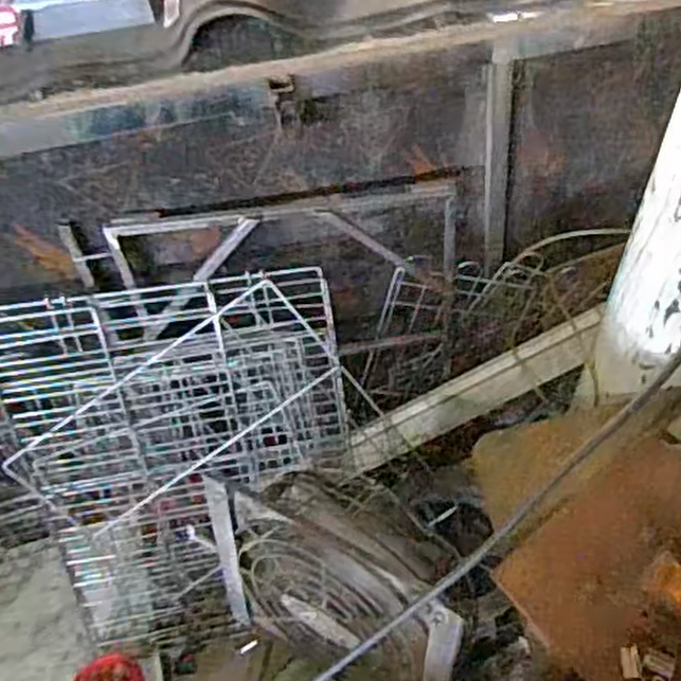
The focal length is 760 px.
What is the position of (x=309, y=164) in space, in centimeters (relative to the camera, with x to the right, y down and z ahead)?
(-3.2, -22.8, 101.5)

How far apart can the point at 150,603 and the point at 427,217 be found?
30.20 inches

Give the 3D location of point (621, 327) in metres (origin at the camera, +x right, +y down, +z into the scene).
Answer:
(0.369, -0.018, 0.943)

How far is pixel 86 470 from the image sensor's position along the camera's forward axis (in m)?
1.190

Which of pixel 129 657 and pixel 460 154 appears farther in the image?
pixel 129 657

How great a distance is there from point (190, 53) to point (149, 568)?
792mm

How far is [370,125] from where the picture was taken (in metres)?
0.987

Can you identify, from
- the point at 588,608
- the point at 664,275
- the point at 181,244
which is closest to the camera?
the point at 588,608

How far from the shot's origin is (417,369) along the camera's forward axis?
1.334 m

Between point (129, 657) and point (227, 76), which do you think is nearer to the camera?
point (227, 76)

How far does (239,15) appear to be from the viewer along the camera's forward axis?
88.3cm

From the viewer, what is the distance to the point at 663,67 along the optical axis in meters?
0.976

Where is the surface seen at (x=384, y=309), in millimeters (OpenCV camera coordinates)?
(76, -48, 1201)

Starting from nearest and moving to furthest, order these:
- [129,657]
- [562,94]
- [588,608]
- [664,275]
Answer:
[588,608] < [664,275] < [562,94] < [129,657]

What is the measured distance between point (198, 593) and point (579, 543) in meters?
0.775

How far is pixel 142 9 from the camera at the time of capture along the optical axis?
926 millimetres

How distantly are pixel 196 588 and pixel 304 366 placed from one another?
1.388 feet

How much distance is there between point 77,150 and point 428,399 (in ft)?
2.100

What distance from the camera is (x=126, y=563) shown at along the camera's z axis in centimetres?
126.2

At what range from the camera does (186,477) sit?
1165 millimetres

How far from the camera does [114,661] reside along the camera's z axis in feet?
4.292

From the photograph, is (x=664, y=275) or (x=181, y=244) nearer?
(x=664, y=275)

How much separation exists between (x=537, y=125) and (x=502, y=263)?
0.221 metres
